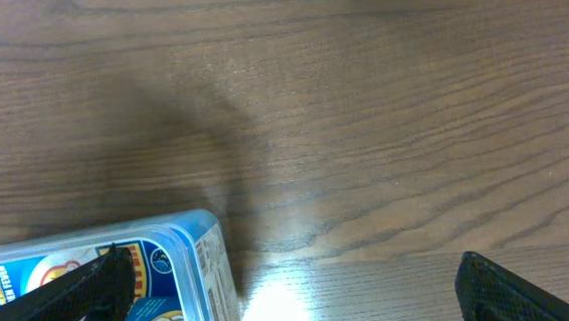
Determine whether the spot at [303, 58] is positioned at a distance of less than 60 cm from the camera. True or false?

true

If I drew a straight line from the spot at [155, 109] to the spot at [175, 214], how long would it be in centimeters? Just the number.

8.9

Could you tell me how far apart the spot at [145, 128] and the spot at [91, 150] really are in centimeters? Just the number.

5.3

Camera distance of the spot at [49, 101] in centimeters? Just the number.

28.6

